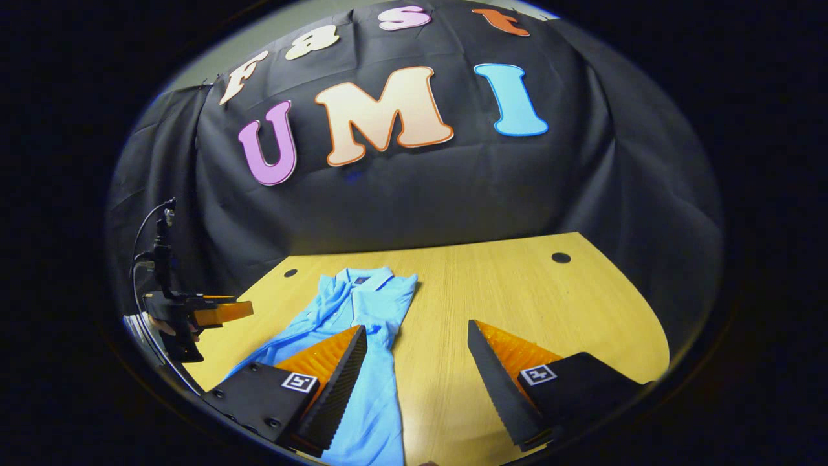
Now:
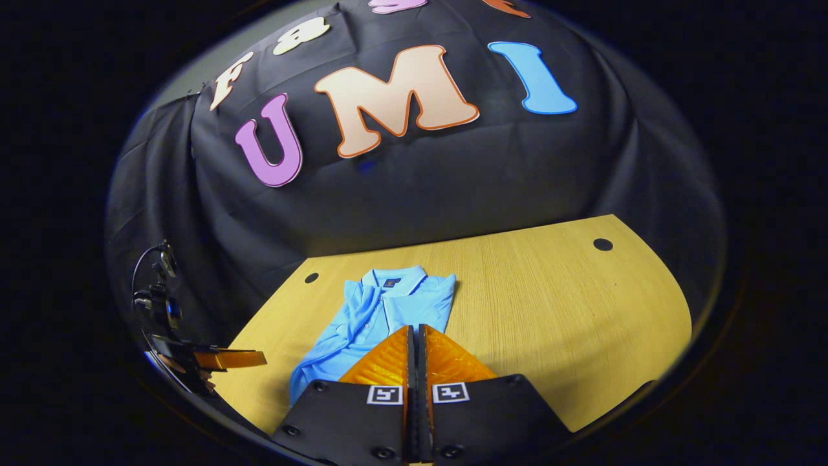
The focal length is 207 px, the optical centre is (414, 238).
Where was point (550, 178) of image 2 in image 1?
[516, 195]
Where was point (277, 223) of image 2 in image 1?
[264, 220]
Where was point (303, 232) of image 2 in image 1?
[288, 230]
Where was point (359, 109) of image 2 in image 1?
[351, 123]
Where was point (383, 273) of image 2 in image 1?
[356, 272]
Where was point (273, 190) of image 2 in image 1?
[266, 188]
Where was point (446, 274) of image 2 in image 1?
[409, 275]
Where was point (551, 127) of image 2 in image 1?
[519, 148]
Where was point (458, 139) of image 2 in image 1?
[433, 157]
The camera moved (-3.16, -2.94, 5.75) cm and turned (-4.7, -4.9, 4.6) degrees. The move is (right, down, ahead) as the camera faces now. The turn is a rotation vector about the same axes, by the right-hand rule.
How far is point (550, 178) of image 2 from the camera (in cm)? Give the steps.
Same point in image 1: (516, 195)
Lens distortion: too large to triangulate
Depth ≈ 43.2 cm
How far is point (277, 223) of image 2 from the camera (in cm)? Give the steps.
Same point in image 1: (264, 220)
Lens distortion: too large to triangulate
Depth ≈ 62.0 cm
